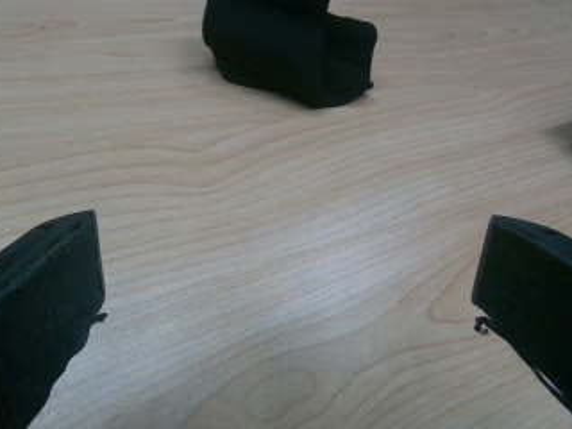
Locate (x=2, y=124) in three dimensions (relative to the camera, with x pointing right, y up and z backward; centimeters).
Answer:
(-14.1, 4.5, -18.1)

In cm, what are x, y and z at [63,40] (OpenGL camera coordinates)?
(-15.0, 11.7, -24.7)

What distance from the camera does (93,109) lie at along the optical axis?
20.2cm

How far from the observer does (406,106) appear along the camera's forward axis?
265mm

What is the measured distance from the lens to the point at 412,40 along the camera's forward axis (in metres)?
0.35

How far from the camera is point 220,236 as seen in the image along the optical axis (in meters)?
0.16

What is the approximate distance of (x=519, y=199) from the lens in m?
0.22

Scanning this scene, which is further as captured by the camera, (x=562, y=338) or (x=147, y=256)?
(x=147, y=256)

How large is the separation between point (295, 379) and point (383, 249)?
7.2cm

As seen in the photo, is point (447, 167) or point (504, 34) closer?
point (447, 167)

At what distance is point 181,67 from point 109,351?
193 mm

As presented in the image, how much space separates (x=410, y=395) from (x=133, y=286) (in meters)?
0.10

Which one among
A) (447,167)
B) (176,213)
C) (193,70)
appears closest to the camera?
(176,213)

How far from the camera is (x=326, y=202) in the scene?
185mm

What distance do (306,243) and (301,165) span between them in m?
0.05

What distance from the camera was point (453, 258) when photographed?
177 millimetres

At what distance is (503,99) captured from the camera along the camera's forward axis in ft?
0.98
